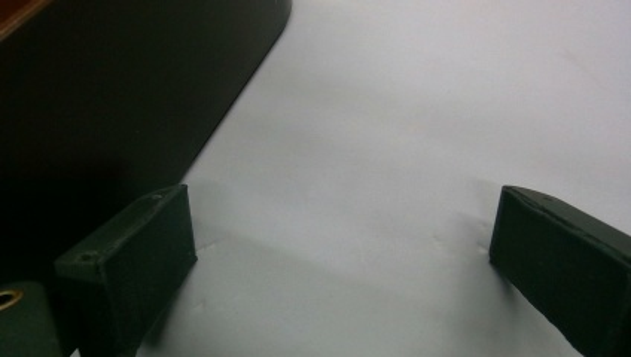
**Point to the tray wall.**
[127, 97]

